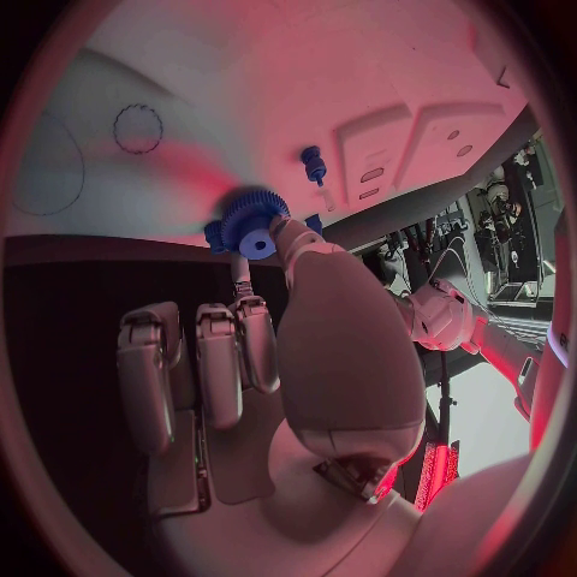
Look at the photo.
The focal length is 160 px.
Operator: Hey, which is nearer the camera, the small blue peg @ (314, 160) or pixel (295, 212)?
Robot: The small blue peg @ (314, 160) is nearer the lens.
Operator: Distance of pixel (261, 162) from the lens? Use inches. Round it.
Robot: Maybe 4 inches.
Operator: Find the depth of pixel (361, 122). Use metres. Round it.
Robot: About 0.07 metres.
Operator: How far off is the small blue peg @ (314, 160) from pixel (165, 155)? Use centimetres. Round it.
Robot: ~9 centimetres
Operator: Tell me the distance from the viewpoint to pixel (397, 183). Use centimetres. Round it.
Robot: Estimated at 15 centimetres.
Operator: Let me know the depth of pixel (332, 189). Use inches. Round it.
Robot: Estimated at 6 inches.
